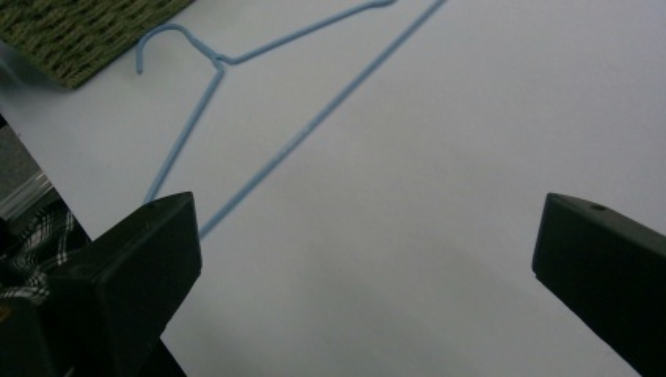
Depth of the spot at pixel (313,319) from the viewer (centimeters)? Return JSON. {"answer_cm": 19.3}
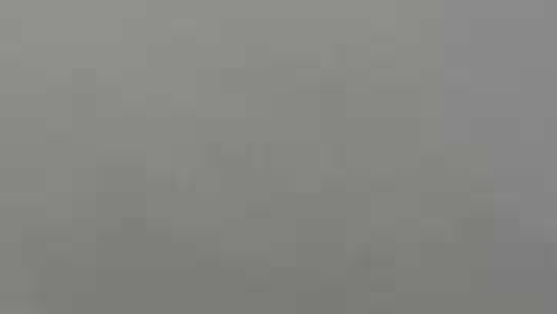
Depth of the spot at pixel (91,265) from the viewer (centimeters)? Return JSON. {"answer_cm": 19.8}
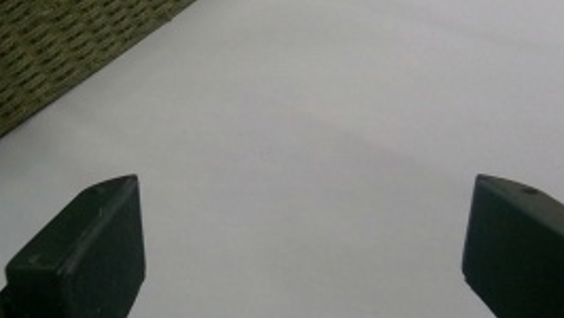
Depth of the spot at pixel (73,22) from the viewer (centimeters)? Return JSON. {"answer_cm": 40.7}
